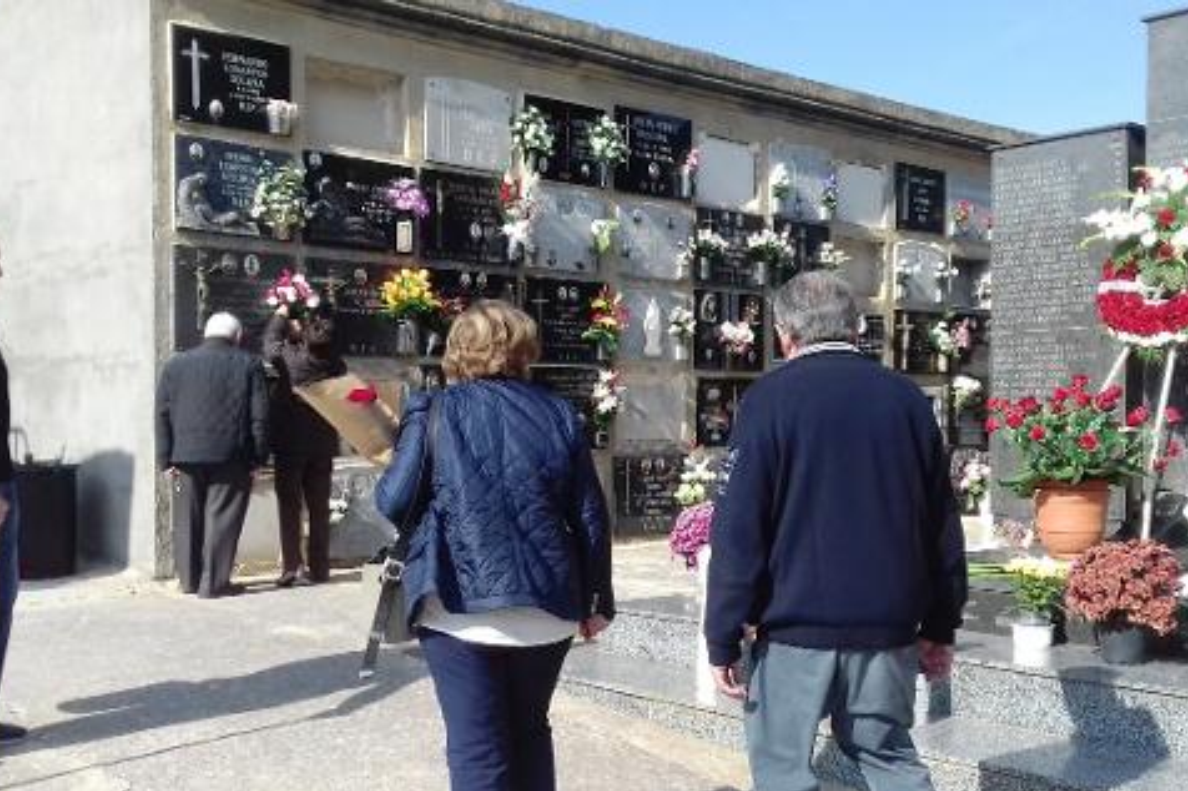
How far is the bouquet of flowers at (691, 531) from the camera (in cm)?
528.5
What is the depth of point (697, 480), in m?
7.117
